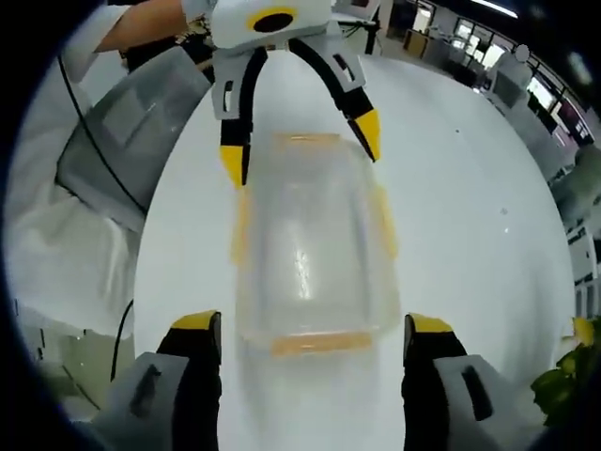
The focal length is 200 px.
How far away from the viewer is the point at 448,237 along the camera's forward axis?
0.211 meters

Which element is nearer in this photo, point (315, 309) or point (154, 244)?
point (315, 309)

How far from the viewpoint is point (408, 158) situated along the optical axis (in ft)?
0.865

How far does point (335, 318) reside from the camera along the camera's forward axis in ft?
0.569

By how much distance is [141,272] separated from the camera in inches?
7.20

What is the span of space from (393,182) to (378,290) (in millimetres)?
143

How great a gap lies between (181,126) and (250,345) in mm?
423

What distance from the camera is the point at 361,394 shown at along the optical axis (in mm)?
141

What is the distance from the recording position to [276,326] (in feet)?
0.558

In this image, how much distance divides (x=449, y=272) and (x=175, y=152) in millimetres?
444

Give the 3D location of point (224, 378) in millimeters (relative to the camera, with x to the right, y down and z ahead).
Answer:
(-83, 150, 144)

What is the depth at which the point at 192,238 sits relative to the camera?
0.205 meters

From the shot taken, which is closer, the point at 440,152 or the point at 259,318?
the point at 259,318

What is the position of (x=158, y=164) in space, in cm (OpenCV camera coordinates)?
(-26.7, -11.4, 26.8)

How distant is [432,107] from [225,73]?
1.568ft

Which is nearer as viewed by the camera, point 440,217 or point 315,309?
point 315,309

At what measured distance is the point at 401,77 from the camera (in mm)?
424
